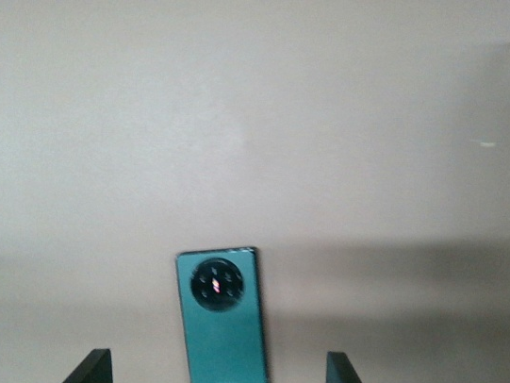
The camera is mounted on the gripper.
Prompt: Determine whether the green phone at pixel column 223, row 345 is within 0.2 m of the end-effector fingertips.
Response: Yes

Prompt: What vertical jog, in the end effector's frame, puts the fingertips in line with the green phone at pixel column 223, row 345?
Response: Down: 0.062 m

